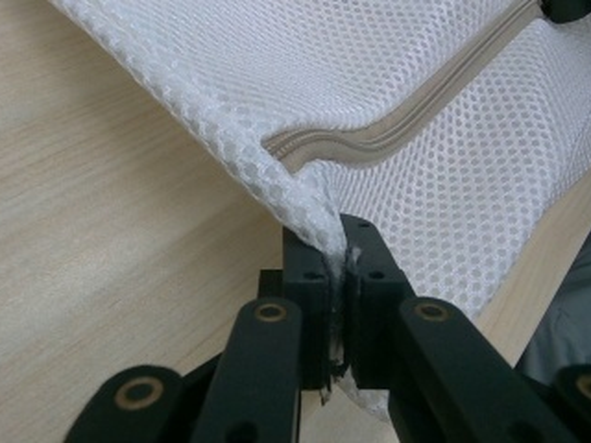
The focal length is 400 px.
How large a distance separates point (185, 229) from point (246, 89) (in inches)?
1.82

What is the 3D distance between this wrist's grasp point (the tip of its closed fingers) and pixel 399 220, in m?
0.029

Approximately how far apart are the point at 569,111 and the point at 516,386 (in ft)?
0.557

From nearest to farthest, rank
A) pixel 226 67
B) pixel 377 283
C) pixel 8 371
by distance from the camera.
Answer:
pixel 377 283
pixel 8 371
pixel 226 67

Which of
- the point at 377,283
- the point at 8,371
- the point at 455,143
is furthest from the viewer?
the point at 455,143

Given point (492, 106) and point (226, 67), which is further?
point (492, 106)

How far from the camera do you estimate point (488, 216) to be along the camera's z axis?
130 mm

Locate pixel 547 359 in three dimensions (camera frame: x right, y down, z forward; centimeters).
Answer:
(14.1, 7.7, 22.4)

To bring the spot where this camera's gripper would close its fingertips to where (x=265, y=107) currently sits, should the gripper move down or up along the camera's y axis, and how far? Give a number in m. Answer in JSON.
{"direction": "up", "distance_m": 0.041}

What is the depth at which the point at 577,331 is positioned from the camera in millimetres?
237

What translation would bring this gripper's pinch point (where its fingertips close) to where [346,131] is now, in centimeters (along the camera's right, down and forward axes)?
(0.7, -3.6, 1.4)

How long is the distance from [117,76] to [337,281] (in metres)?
0.103

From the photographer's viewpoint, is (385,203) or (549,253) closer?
(385,203)

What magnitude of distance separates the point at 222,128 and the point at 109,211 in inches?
1.96

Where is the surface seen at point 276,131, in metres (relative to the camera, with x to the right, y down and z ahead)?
(-0.005, -0.024, 0.107)

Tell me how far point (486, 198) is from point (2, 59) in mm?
160

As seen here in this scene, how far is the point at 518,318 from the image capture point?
6.20 inches

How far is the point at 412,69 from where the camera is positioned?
15.9 cm

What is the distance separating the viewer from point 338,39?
0.525 feet

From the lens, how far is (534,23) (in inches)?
7.32

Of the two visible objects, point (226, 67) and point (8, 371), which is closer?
point (8, 371)

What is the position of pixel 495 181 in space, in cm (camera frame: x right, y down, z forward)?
(7.0, -1.4, 14.1)

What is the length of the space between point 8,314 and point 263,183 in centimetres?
7.2

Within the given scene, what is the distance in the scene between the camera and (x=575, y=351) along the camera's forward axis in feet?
0.757

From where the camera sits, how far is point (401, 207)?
0.430ft

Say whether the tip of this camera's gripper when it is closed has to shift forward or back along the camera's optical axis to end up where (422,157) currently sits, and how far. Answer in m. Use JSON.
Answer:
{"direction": "forward", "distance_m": 0.032}

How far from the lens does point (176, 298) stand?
0.375 ft
